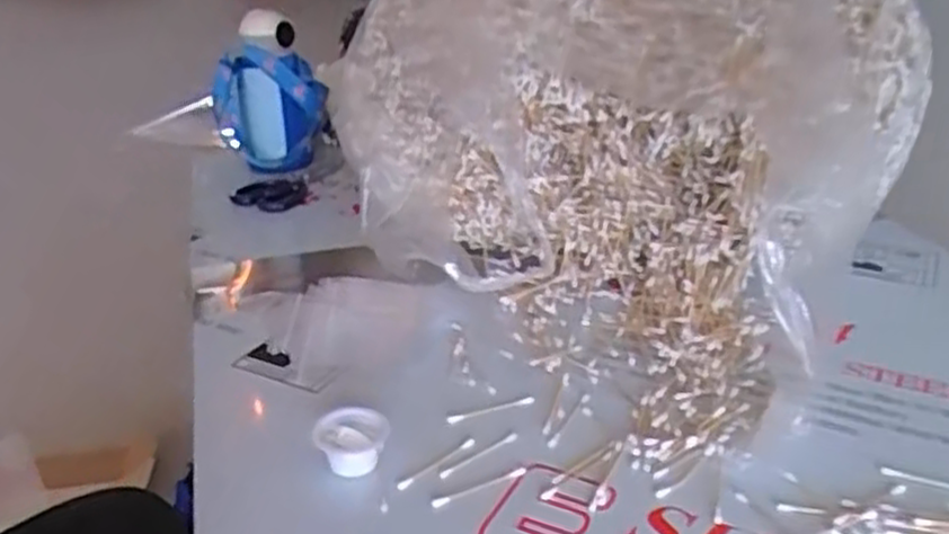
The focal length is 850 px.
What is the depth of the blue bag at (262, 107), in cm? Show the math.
Edges: (258, 45), (258, 172)
True span ≈ 17.7 cm
Span in the image = 172 - 45 = 127 px
Distance = focal length × true span / span in the image = 850 × 17.7 / 127 = 118.5 cm
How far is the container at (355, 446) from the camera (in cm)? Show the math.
Edges: (311, 434), (389, 434)
True span ≈ 5.6 cm
Span in the image = 389 - 311 = 78 px
Distance = focal length × true span / span in the image = 850 × 5.6 / 78 = 61.0 cm
